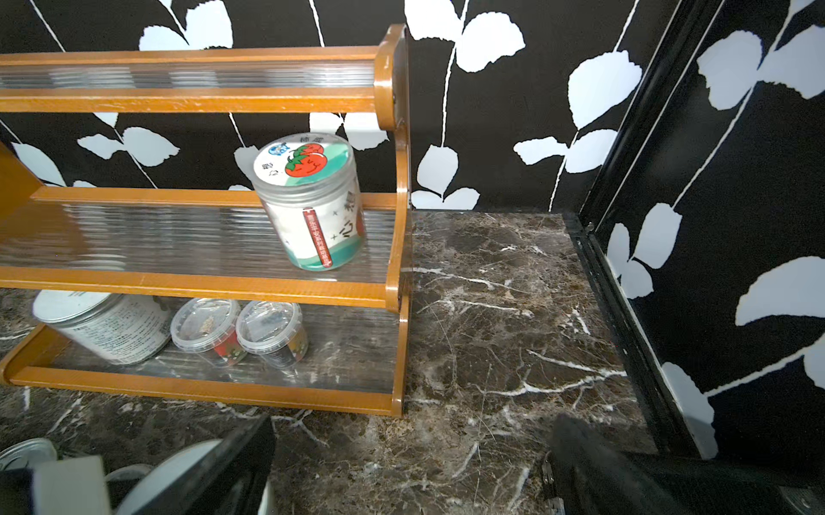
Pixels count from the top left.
Compared with the fingertips, the white-lid jar at 270,322 sits off to the side by 15.9 cm left.
Measured along the approach axis, the fingertips are short of the white-lid jar at 270,322 by 20.2 cm.
